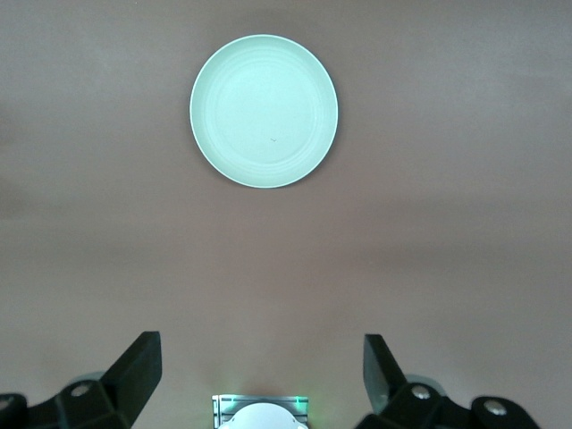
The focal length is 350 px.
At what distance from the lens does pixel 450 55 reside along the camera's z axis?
52.5 cm

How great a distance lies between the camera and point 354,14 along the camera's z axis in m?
0.511

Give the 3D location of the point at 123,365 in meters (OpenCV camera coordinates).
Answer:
(-0.058, 0.053, 0.121)

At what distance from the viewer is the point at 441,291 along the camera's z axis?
0.626 m

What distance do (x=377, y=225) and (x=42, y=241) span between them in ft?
1.927

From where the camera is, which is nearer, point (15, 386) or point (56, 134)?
point (56, 134)

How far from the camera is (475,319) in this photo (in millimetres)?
640

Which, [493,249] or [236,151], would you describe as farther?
[493,249]

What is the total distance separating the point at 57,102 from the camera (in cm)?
54.2

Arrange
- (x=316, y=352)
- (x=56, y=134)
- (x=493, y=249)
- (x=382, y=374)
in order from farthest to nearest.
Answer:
(x=316, y=352) → (x=493, y=249) → (x=56, y=134) → (x=382, y=374)

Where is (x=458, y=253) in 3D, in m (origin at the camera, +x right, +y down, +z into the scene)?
(0.300, 0.066, 0.607)

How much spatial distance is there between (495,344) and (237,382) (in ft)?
1.652

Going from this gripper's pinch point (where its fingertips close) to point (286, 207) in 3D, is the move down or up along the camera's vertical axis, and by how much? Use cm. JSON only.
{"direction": "up", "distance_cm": 7.3}

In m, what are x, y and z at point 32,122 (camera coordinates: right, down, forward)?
(-0.411, -0.150, 0.550)

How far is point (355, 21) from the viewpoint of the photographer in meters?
0.513

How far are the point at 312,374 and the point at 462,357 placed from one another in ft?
0.955

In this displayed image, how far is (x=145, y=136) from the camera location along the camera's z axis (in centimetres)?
55.7

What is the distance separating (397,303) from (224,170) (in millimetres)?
389

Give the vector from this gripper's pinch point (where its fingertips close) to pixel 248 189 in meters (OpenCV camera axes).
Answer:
(-0.057, -0.105, 0.417)

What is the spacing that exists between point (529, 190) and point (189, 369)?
698 mm

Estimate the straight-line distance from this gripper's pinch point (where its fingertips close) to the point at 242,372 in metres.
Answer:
0.571

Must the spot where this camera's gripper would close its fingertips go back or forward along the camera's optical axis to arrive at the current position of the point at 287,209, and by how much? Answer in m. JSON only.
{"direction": "forward", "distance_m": 0.425}

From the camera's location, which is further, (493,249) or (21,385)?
(21,385)

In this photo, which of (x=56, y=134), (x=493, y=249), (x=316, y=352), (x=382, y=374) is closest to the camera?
(x=382, y=374)

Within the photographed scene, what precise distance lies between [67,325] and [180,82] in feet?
1.629

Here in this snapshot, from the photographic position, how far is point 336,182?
0.577 meters

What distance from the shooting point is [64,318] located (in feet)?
2.107
